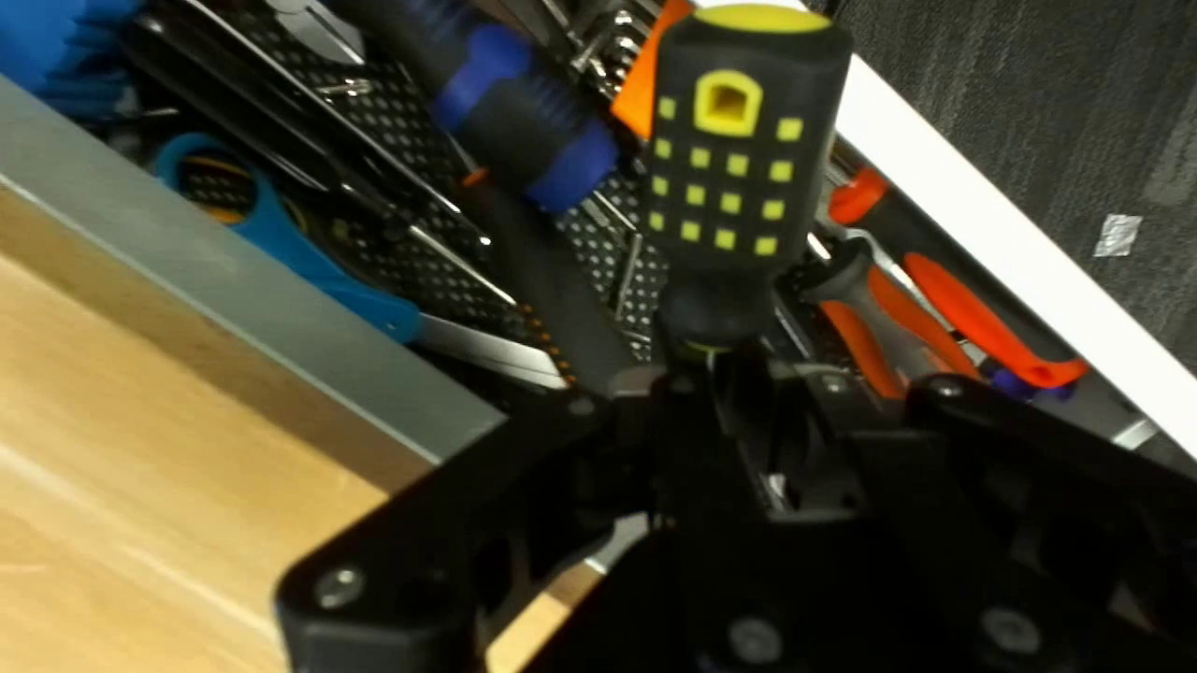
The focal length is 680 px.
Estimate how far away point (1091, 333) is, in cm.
22.6
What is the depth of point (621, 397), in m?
0.129
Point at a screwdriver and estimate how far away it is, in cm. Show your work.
Location: (871, 207)
Endpoints: (843, 185), (1066, 384)
Apparent size = sqrt((1066 - 843)^2 + (384 - 185)^2) = 299 px
Physical size: about 11.3 cm
Distance from the camera = focal length * physical size / apparent size = 680 * 11.3 / 299 = 25.7 cm
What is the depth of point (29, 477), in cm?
18.2
